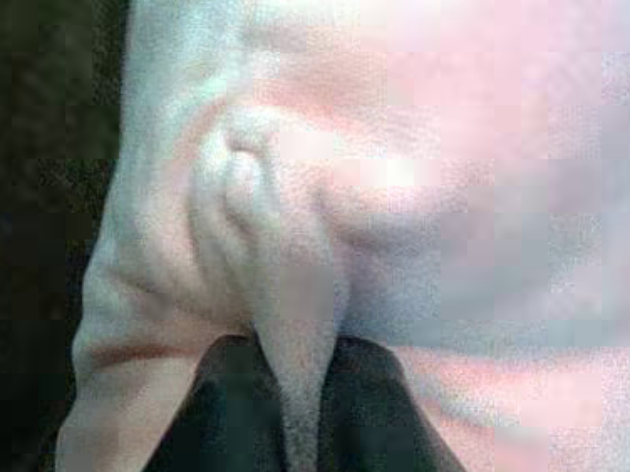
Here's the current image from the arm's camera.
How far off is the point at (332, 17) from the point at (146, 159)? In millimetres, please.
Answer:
About 32 millimetres
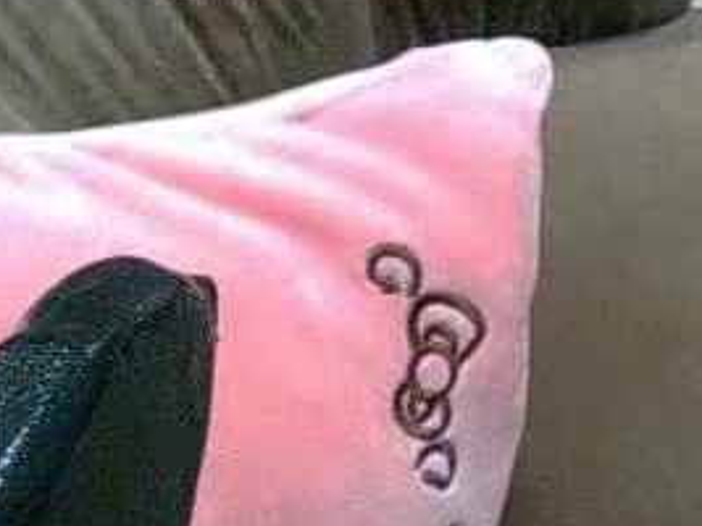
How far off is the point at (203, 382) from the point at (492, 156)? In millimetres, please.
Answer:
About 192 millimetres
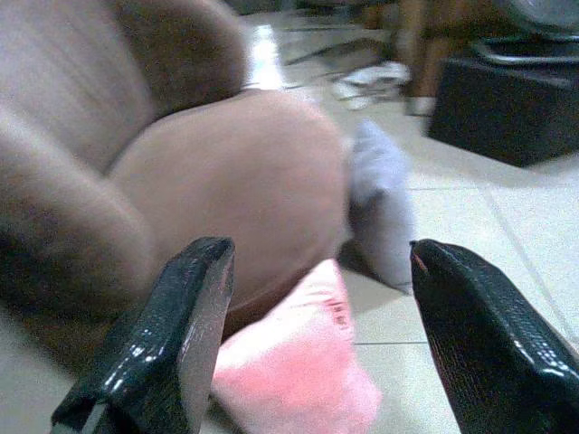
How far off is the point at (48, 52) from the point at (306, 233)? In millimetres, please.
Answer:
About 574 millimetres
